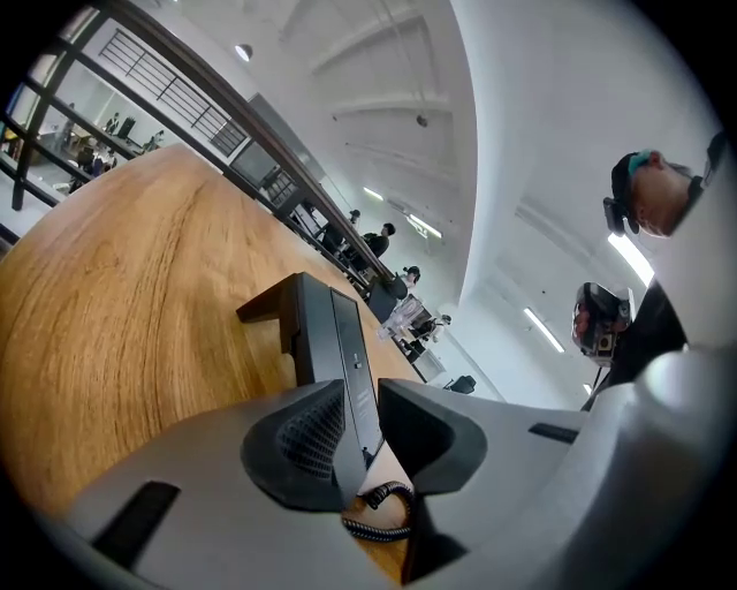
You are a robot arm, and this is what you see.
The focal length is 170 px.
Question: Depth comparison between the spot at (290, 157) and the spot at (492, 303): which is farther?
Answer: The spot at (492, 303).

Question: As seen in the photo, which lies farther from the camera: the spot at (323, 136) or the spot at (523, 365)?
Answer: The spot at (323, 136).

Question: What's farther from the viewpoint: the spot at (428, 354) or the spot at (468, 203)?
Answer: The spot at (428, 354).

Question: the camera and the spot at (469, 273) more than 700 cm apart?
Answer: No.

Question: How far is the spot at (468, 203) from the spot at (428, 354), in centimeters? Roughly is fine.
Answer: 401 cm.

